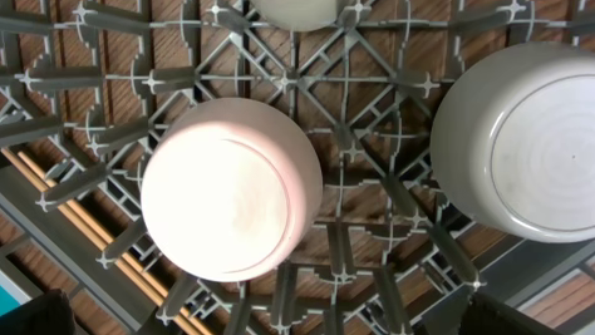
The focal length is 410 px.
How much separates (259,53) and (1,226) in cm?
25.6

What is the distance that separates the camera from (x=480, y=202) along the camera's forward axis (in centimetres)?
23.6

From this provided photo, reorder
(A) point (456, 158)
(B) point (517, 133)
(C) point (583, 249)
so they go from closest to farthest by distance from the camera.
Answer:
(B) point (517, 133) → (A) point (456, 158) → (C) point (583, 249)

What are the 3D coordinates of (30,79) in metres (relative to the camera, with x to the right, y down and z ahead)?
(-0.160, -0.053, 0.230)

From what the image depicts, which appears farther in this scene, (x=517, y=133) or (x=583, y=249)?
(x=583, y=249)

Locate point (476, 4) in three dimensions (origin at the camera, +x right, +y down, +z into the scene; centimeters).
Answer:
(12.2, -11.2, 28.7)

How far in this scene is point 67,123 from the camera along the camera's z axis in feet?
1.028

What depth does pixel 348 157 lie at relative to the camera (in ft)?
1.020

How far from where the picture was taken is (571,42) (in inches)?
11.31

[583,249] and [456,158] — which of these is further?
[583,249]

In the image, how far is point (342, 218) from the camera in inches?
12.82

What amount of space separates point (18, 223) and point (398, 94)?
288 mm

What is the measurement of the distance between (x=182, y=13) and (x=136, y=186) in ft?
0.462

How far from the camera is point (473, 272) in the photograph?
246 mm

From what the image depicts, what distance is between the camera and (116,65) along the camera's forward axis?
305 mm

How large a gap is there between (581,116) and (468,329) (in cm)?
16.8

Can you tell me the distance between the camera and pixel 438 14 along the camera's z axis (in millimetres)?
288

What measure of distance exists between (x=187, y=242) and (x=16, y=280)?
0.119 metres

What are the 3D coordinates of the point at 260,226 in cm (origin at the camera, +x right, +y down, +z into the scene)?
(-2.2, 3.4, 23.4)

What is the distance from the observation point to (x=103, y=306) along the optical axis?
29.0 cm

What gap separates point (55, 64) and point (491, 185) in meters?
0.318

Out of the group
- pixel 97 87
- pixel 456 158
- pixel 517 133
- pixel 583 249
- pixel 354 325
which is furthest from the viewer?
pixel 354 325
